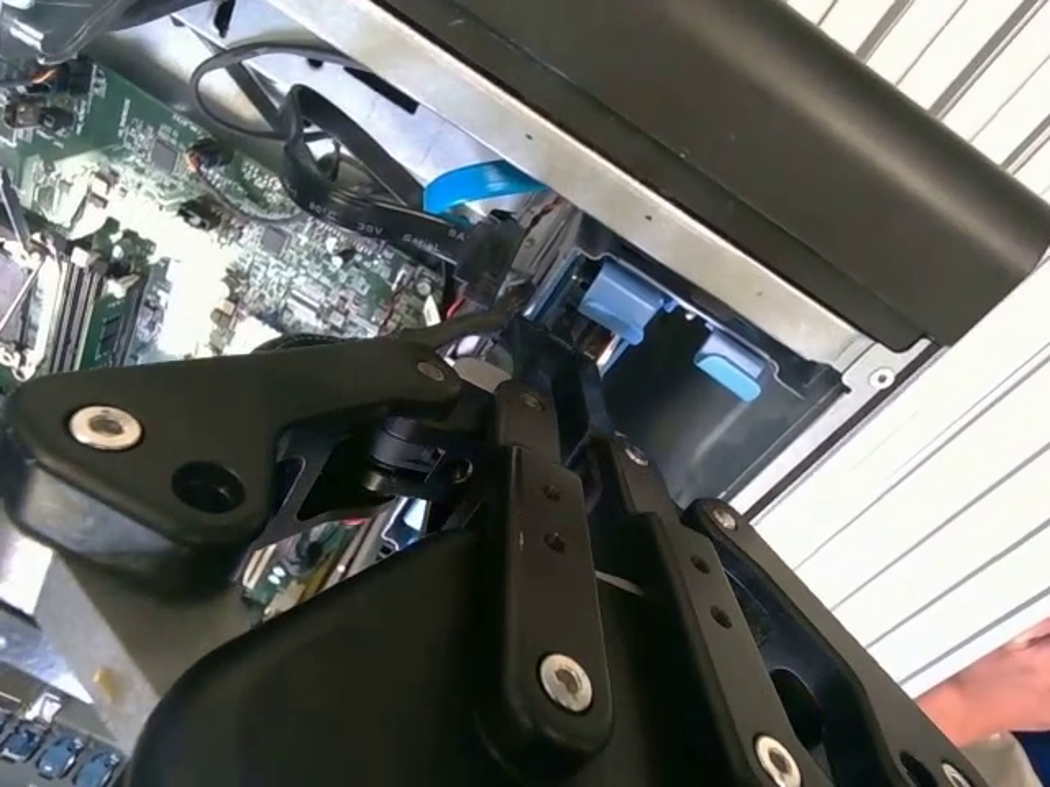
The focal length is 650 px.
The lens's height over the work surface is 0.29 meters.
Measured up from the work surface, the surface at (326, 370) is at 0.21 meters.
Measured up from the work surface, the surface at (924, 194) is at 0.16 meters.
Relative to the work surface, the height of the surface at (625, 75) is 0.16 meters.
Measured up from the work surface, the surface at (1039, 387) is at 0.00 meters.
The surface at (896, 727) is 0.24 meters above the work surface.
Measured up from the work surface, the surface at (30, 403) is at 0.24 meters.
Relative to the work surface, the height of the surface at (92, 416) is 0.24 meters.
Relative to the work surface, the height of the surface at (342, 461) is 0.21 meters.
